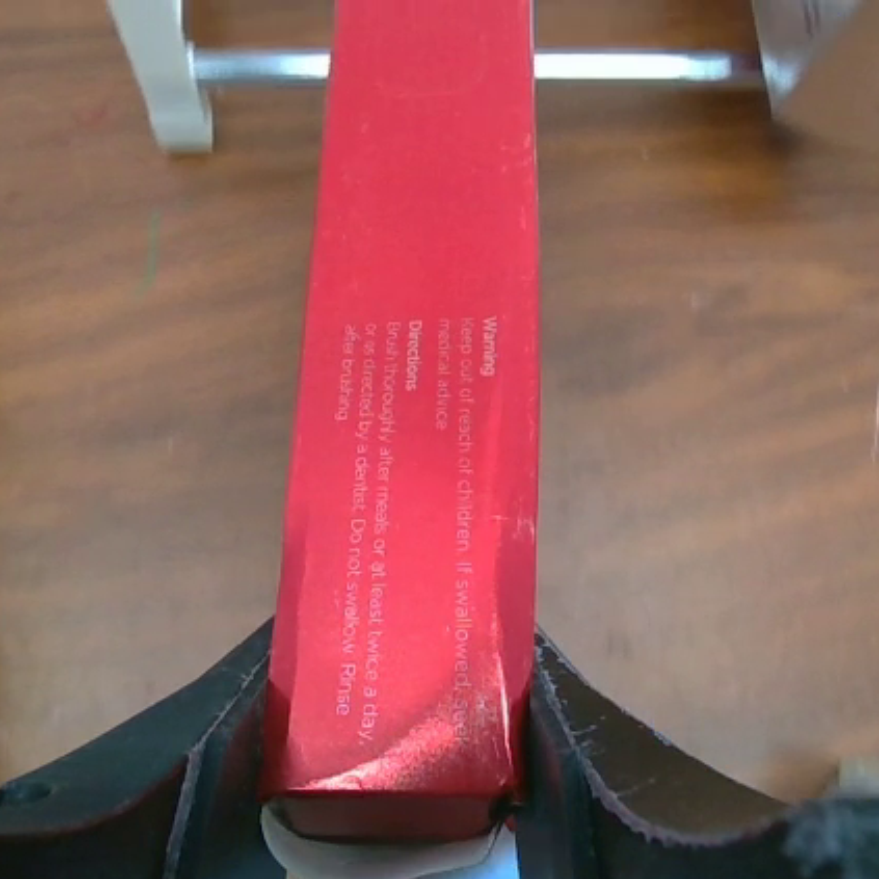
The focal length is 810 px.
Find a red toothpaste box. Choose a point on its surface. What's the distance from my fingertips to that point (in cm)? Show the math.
Where the fingertips would meet: pixel (406, 639), depth ≈ 14.8 cm
Red toothpaste box: pixel (404, 634), depth ≈ 11.0 cm
Forward = object depth − fingertip depth = 11.0 − 14.8 = -3.8 cm
Right of the fingertips ≈ 0.2 cm
Down from the fingertips ≈ -0.7 cm
Straight-line distance = √(forward² + right² + down²) = √((-3.8)² + 0.2² + (-0.7)²) = 3.9 cm
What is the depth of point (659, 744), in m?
0.090
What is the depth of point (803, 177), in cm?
28.1
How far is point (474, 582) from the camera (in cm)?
11.2
